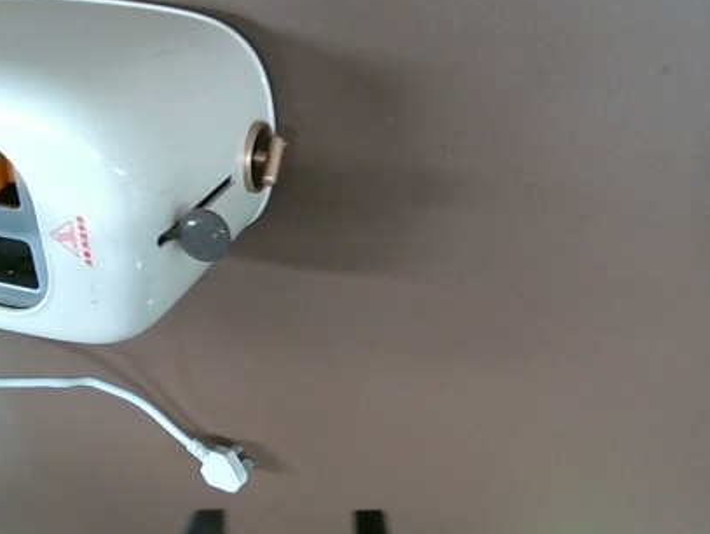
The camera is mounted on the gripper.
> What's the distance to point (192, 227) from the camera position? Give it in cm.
28.9 centimetres
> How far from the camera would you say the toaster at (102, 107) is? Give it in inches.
10.6 inches
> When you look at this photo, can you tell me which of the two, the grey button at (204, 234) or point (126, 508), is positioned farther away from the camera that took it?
Point (126, 508)
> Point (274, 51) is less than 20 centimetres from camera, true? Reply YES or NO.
NO
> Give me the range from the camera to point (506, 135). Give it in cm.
37.6 centimetres
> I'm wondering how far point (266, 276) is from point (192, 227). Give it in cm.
17.8 centimetres
